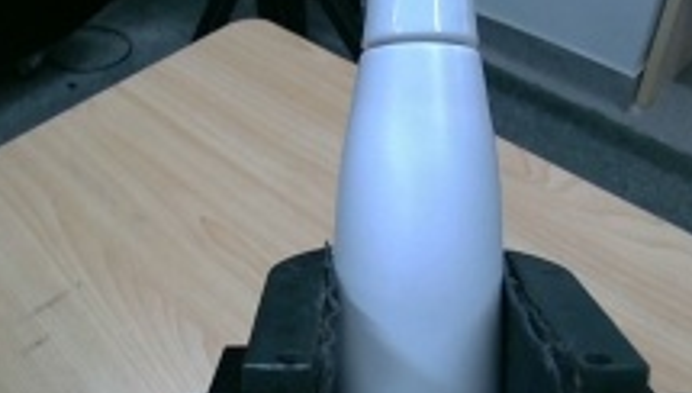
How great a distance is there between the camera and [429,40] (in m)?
0.096

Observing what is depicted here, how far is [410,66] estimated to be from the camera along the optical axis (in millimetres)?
95

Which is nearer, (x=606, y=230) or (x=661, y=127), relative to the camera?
(x=606, y=230)

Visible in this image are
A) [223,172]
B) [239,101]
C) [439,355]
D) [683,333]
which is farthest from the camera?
[239,101]

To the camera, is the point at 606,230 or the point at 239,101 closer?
the point at 606,230

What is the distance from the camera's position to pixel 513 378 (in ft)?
0.297

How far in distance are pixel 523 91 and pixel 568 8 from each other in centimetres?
19.2

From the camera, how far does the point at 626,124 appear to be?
1.373 metres

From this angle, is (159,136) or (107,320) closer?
(107,320)

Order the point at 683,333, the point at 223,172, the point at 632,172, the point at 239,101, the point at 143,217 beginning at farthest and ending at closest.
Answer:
the point at 632,172, the point at 239,101, the point at 223,172, the point at 143,217, the point at 683,333

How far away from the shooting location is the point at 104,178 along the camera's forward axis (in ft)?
1.465

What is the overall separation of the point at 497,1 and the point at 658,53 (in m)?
0.345

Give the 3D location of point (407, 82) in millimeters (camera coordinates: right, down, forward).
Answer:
(8, -15, 95)

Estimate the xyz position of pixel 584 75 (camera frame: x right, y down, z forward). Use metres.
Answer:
(0.487, -0.244, 1.448)

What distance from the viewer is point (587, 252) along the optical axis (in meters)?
0.389

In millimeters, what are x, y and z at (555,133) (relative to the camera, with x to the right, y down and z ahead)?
(423, -124, 1422)

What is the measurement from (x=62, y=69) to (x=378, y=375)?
165.0 cm

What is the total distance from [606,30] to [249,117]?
3.542 ft

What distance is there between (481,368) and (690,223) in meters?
1.279

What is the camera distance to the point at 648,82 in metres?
1.368

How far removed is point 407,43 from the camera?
0.096 metres

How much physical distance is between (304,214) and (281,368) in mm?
347

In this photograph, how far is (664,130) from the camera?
1354mm
